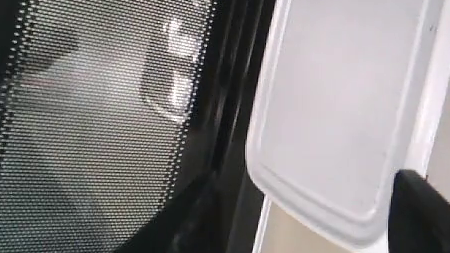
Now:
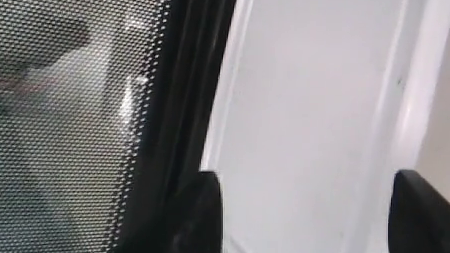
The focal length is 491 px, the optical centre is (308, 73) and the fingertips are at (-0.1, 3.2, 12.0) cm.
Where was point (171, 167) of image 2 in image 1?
[215, 141]
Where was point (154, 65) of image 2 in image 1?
[205, 46]
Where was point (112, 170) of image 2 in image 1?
[157, 151]
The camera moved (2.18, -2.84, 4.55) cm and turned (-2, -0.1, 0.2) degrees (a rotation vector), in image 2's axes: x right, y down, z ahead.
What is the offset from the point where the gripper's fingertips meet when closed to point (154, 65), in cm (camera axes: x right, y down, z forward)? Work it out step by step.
In image 1: (205, 46)
Lens distortion: small
With the camera's turn undone = (205, 46) rotated by (2, 0.1, -0.2) degrees = (206, 29)
Shift in x = 206 - 154 = 52 px
Pixels from centre = 206 - 308 = -102 px
Depth = (focal length * move right - pixels from centre * move ahead) / shift = (491 * 2.18 - (-102) * 4.55) / 52 = (1070.38 - (-464.1)) / 52 = 1534.48 / 52 = 29.5 cm
Right of the camera = (x - centre x) * depth / focal length = (154 - 308) * 29.5 / 491 = -9.3 cm
Down from the camera = (y - centre y) * depth / focal length = (65 - 73) * 29.5 / 491 = -0.5 cm
From the fingertips = (right, down, depth) - fingertips = (-9.3, -0.5, 29.5) - (-0.1, 3.2, 12.0) = (-9.2, -3.7, 17.5) cm
Between the fingers? no
